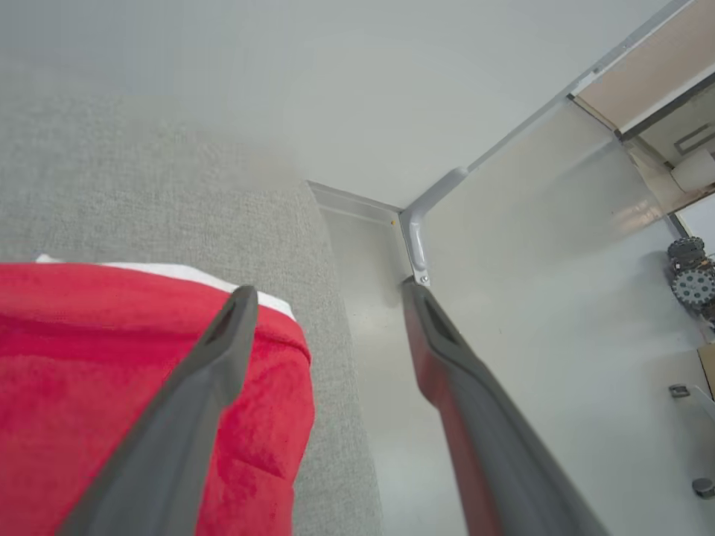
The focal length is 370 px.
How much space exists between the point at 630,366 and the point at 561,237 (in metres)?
0.509

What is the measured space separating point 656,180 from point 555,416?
3.010 metres

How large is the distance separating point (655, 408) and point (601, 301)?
15.11 inches

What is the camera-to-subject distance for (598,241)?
1.737 m

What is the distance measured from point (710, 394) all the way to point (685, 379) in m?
0.212

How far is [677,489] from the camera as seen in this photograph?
1144 millimetres

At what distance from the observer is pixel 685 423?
4.538 feet

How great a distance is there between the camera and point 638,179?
2806mm

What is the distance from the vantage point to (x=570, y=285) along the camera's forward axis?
1360 millimetres

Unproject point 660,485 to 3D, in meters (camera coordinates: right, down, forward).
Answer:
(0.868, 0.624, 1.107)

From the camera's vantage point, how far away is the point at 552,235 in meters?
1.465

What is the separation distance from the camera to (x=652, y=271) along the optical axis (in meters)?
1.981

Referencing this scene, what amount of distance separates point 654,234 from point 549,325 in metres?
1.746

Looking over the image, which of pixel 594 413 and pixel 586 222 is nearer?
pixel 594 413

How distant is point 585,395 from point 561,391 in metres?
0.118

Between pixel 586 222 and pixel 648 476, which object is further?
pixel 586 222

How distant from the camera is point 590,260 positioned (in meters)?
1.570

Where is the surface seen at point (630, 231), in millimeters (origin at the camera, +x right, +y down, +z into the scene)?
(1458, -198, 2104)

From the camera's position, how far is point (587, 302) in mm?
1374

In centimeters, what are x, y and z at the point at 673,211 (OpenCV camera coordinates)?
(228.7, -41.4, 284.5)
